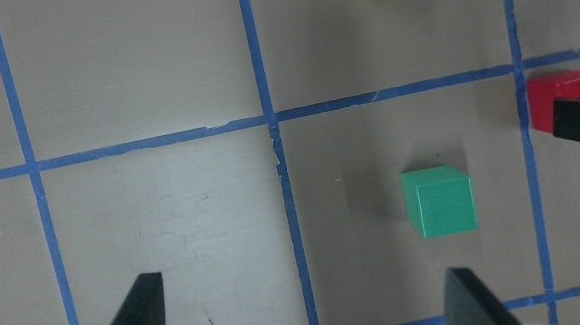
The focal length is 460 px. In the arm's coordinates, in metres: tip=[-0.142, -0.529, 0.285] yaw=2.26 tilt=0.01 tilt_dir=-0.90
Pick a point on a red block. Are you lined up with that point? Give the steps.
Red block: at (563, 84)
Spot straight below the gripper: (280, 143)
Error right in the image ≈ 0.241 m
Error up in the image ≈ 0.058 m
Image right, in the arm's axes = (cos(yaw), sin(yaw)) = (cos(2.26), sin(2.26)) = (-0.636, 0.772)
Image up, in the arm's axes = (-sin(yaw), cos(yaw)) = (-0.772, -0.636)
Move = error right * image right + error up * image up = 0.241 * (-0.636, 0.772) + 0.058 * (-0.772, -0.636) = (-0.198, 0.149) m
New position = tip + move = (-0.142, -0.529) + (-0.198, 0.149) = (-0.340, -0.380) m
Distance to move = sqrt((-0.198)^2 + 0.149^2) = 0.248 m
Lined up (within 0.02 m)? 0.248 >= 0.02, so no
